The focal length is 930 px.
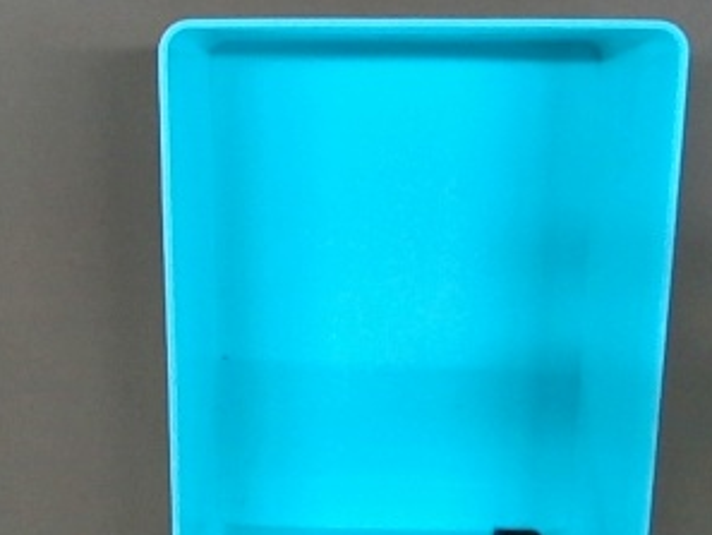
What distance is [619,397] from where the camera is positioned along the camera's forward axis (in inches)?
19.21

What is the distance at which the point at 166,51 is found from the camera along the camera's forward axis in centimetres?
38.7

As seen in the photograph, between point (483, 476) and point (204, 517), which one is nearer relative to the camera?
point (204, 517)

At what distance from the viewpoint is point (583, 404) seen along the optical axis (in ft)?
1.806

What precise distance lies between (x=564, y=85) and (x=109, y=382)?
0.317m

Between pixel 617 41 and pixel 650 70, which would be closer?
pixel 650 70

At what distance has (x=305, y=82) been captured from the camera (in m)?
0.513

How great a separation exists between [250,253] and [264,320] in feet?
0.135

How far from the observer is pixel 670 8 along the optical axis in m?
0.513

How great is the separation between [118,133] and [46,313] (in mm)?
118

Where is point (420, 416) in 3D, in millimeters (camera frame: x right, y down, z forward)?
(37, 88, 562)

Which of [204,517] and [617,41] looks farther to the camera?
[204,517]

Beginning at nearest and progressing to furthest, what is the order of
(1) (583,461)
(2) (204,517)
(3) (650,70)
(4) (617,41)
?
(3) (650,70) → (4) (617,41) → (2) (204,517) → (1) (583,461)

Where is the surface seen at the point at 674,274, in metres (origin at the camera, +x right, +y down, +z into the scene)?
(0.183, 0.003, 0.551)

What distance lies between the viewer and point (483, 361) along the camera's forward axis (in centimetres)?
55.5

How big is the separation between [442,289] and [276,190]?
0.111 metres

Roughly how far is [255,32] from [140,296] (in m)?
0.179

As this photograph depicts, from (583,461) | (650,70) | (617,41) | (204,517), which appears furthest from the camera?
(583,461)

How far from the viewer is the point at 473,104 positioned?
1.703ft

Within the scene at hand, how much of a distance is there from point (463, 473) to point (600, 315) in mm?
129

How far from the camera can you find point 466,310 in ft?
1.796

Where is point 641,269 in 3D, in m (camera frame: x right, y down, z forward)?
(0.137, 0.001, 0.460)

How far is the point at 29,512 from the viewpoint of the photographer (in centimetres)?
57.8
